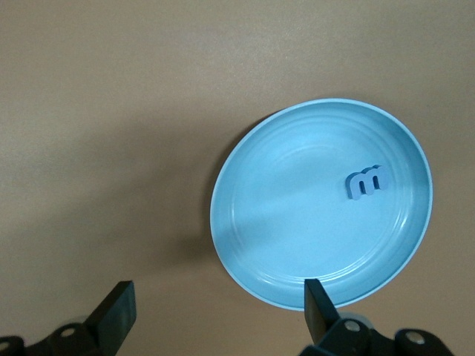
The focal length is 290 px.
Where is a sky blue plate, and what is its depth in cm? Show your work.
Position in the image: (296, 244)
Opposite edges: (210, 213), (432, 195)
Apparent size = sqrt((432 - 210)**2 + (213 - 195)**2) = 223 px
Physical size ~ 19.5 cm
Distance from the camera = focal length * physical size / apparent size = 290 * 19.5 / 223 = 25.4 cm
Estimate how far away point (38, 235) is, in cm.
25.9
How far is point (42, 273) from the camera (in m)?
0.269
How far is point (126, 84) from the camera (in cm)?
23.2
